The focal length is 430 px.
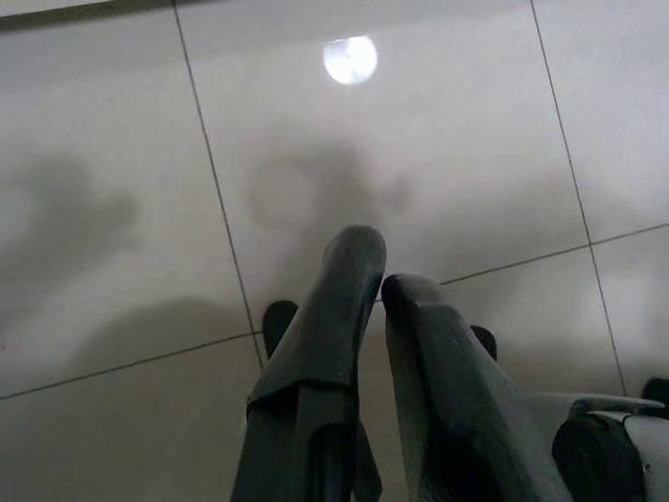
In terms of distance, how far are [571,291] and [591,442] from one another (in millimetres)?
419

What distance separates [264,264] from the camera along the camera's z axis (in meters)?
0.64

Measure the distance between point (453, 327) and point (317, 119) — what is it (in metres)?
0.62

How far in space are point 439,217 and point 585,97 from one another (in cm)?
33.4

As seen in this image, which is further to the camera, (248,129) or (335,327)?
(248,129)

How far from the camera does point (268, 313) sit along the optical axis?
63.7 centimetres

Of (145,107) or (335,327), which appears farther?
(145,107)

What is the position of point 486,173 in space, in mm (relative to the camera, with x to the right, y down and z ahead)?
(244, -125, 675)

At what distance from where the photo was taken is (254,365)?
64.1 centimetres

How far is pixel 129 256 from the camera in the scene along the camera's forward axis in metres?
0.62

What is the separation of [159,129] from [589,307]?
2.449 ft

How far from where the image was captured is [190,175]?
0.63 m

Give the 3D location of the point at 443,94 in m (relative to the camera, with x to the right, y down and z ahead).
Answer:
(0.174, -0.249, 0.670)

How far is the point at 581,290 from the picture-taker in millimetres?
702

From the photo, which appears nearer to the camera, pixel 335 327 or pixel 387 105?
pixel 335 327

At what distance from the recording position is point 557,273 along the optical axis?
697 millimetres

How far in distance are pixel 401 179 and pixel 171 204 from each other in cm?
35.1

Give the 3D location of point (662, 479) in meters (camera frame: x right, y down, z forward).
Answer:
(0.227, 0.158, 0.289)

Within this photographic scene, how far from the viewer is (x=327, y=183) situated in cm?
64.8

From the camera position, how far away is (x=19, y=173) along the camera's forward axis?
0.60 meters

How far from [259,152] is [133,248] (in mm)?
235
